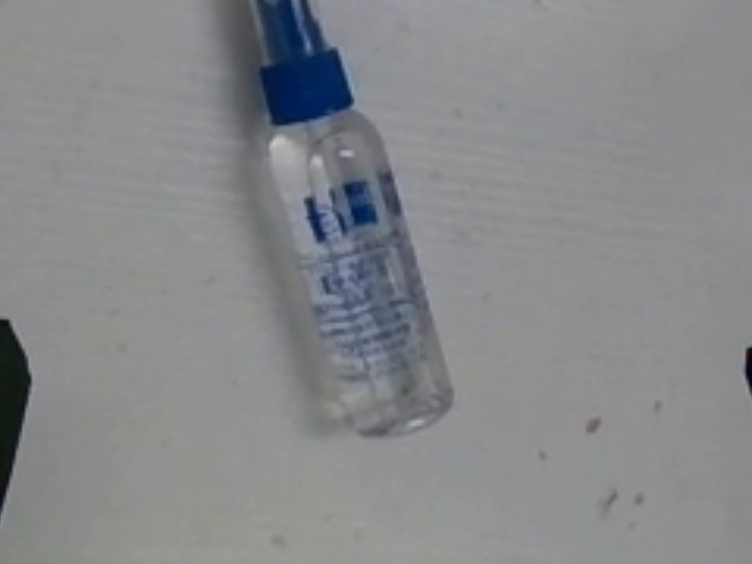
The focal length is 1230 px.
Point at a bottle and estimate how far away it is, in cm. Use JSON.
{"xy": [333, 186], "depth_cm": 32.8}
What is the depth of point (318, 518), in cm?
36.0
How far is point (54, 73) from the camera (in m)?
0.32
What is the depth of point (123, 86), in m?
0.32
